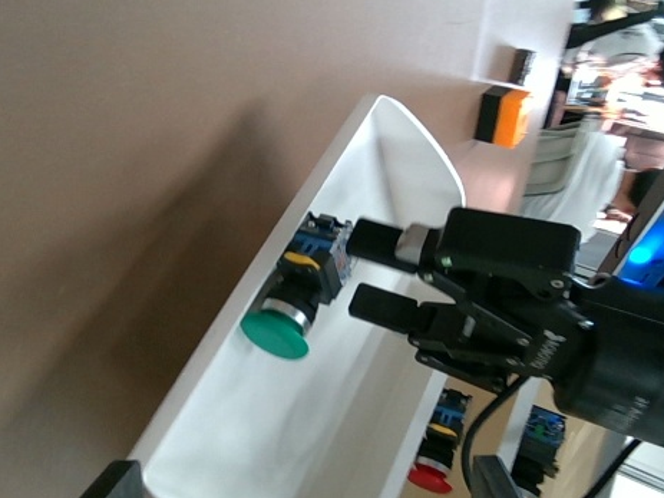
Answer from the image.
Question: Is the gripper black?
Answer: Yes, it's black.

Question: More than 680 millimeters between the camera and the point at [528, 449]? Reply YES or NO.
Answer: NO

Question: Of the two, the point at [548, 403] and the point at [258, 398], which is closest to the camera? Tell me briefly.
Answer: the point at [258, 398]

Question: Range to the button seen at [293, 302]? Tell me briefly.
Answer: 292 millimeters, roughly.

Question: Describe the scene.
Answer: A black robot gripper reaches into a white bin on a brownish table, where there is a push button with a green cap. Another push button with a red cap lies nearby, and a small orange and black object sits farther off on the table. The background shows a cluttered room.

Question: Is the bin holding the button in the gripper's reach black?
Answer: No, that bin is white.

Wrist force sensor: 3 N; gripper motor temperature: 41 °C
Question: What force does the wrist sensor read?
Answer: The wrist force sensor reads 3 N.

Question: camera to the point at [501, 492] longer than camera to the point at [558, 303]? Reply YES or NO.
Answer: NO

